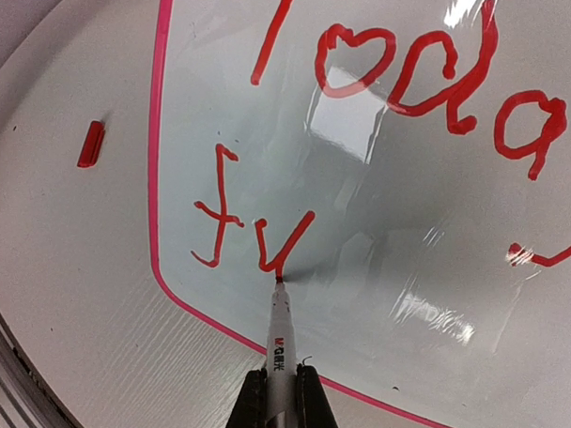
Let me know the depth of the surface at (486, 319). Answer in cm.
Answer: Around 11.6cm
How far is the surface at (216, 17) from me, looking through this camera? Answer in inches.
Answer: Around 4.1in
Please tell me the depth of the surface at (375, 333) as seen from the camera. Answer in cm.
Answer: Around 14.3cm
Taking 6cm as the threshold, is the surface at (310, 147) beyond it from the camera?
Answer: Yes
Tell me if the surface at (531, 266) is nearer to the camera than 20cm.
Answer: Yes
